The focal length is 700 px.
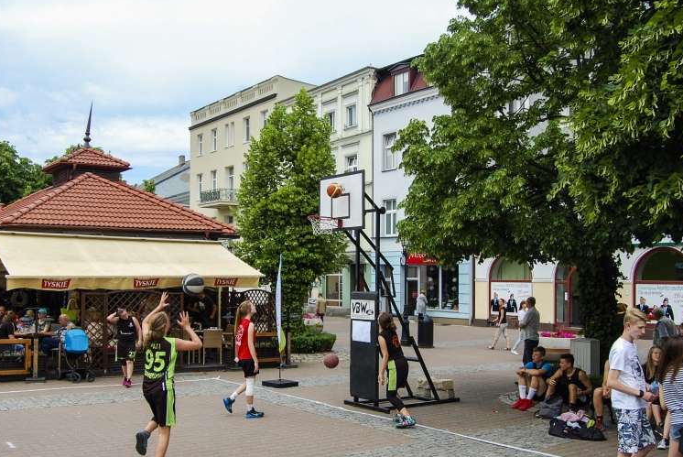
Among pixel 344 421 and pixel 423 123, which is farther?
pixel 423 123

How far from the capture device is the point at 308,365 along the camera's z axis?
17956mm

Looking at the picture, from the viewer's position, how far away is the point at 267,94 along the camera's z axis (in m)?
44.8

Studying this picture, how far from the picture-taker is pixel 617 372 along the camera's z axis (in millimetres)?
6737

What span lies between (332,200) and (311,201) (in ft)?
19.8

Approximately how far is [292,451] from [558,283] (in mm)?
22717

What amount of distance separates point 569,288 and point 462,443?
68.8ft

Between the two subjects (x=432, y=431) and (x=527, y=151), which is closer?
(x=432, y=431)

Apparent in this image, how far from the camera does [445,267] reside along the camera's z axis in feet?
43.0

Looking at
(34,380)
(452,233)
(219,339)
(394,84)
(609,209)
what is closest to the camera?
(609,209)

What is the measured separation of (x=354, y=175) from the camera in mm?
12775

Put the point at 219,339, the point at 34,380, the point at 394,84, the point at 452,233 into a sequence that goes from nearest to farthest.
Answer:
1. the point at 452,233
2. the point at 34,380
3. the point at 219,339
4. the point at 394,84

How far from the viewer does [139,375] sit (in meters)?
15.7

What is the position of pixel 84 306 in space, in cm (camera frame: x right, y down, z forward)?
(-579, 175, 1554)

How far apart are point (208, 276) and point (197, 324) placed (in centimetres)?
153

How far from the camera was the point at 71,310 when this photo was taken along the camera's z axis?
16.5m

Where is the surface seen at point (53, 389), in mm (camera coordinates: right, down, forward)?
(-5557, 3107, 13199)

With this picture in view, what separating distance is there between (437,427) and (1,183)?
32353 mm

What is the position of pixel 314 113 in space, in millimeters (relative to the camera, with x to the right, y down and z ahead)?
(-813, -3419, 21076)

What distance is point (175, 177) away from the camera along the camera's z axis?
206 ft

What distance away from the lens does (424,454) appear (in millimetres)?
8579

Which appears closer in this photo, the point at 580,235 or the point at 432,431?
the point at 432,431

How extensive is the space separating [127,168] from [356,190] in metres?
12.3
